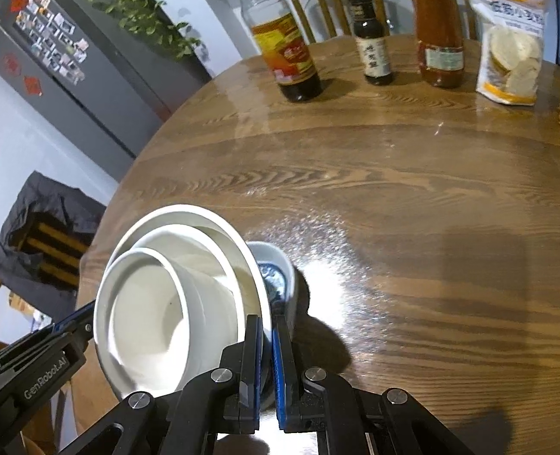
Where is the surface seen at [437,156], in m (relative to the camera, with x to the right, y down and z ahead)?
(0.171, -0.081, 0.245)

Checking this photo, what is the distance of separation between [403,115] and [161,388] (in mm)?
370

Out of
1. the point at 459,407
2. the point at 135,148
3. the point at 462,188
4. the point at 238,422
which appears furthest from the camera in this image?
the point at 135,148

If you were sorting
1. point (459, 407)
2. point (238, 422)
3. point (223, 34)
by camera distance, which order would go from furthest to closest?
point (223, 34) → point (459, 407) → point (238, 422)

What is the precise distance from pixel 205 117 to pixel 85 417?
1.776 ft

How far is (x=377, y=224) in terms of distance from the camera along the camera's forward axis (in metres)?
0.232

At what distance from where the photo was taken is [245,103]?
43.2 cm

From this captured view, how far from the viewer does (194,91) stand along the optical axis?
126.7 centimetres

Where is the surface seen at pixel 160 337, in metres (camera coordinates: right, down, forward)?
(-0.075, 0.069, 0.146)

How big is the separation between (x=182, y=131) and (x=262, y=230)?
323 mm

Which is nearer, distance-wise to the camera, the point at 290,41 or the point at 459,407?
the point at 459,407

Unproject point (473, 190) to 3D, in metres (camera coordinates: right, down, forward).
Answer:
(0.192, -0.042, 0.211)

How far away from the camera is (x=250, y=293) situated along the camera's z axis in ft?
0.393

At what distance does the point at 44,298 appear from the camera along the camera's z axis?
0.610m

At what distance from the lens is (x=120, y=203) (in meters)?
0.425

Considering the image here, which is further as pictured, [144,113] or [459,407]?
[144,113]

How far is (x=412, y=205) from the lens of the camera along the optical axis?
0.228 metres

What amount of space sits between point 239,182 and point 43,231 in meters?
0.851

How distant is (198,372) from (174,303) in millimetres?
62

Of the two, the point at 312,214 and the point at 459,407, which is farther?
the point at 312,214

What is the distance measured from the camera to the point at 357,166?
273mm

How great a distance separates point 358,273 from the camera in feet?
0.703

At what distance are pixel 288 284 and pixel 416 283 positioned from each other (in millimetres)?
106
